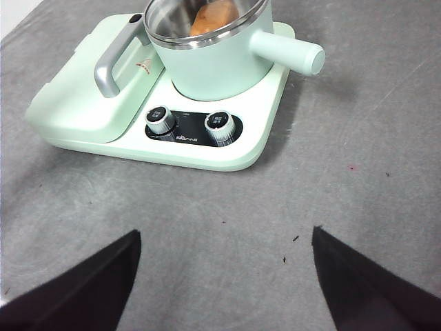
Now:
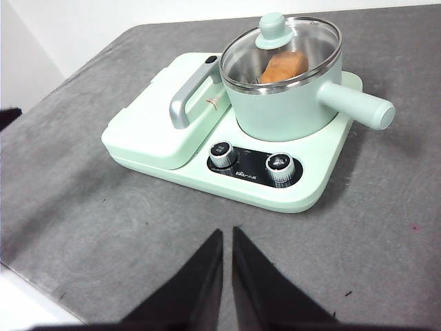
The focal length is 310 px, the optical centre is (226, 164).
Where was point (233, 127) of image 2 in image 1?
[169, 91]
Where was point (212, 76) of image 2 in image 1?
[140, 37]
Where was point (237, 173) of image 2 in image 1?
[177, 137]
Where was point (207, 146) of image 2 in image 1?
[143, 113]
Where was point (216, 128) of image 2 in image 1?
[152, 93]
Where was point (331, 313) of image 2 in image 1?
[281, 259]
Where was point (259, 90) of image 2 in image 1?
[189, 44]
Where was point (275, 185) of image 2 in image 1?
[217, 144]
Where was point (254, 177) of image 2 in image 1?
[195, 139]
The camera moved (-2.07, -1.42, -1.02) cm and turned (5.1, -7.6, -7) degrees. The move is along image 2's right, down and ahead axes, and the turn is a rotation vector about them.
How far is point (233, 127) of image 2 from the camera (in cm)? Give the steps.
Match in image 1: (169, 91)
Lens distortion: small
With the camera's turn undone = (169, 91) rotated by (-5.1, 7.6, 7) degrees = (219, 117)
Disparity in x = 219 − 233 = -14 px
Pixels from centre = 219 − 226 = -7 px
Depth = (focal length × move right − pixels from centre × move ahead) / disparity = (310 × (-2.07) − (-7) × (-1.02)) / (-14) = (-641.7 − 7.14) / (-14) = -648.84 / (-14) = 46.3 cm
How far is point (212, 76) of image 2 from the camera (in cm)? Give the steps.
Match in image 1: (140, 37)
Lens distortion: small
With the camera's turn undone = (140, 37) rotated by (-5.1, 7.6, 7) degrees = (198, 64)
Disparity in x = 198 − 212 = -14 px
Pixels from centre = 198 − 226 = -28 px
Depth = (focal length × move right − pixels from centre × move ahead) / disparity = (310 × (-2.07) − (-28) × (-1.02)) / (-14) = (-641.7 − 28.56) / (-14) = -670.26 / (-14) = 47.9 cm
